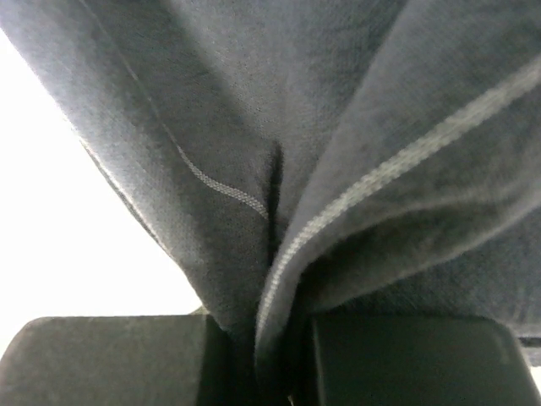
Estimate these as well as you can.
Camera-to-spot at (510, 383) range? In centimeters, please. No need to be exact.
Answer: 3 cm
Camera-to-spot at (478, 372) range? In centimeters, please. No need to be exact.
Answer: 3 cm
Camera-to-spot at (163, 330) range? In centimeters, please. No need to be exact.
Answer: 4 cm
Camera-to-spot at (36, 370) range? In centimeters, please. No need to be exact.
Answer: 3 cm
